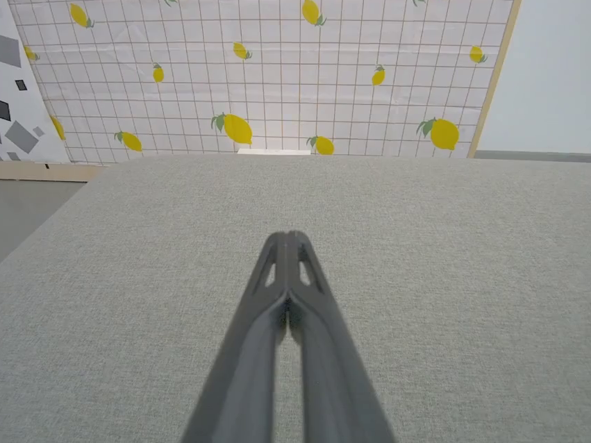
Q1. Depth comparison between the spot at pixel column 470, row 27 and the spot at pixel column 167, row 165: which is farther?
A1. It's the spot at pixel column 470, row 27.

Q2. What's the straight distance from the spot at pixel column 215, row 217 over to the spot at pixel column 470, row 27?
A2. It comes to 82.5 centimeters.

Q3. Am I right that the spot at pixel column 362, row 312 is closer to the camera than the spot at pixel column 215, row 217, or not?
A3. Yes

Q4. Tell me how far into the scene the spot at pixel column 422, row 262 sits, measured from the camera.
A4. Roughly 29.5 centimeters from the viewpoint.

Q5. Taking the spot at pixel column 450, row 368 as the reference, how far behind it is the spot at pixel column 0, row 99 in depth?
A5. Estimated 72.7 centimeters.

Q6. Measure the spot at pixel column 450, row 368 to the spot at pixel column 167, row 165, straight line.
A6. roughly 41.5 centimeters

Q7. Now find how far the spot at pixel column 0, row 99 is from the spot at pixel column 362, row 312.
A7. Around 124.8 centimeters.

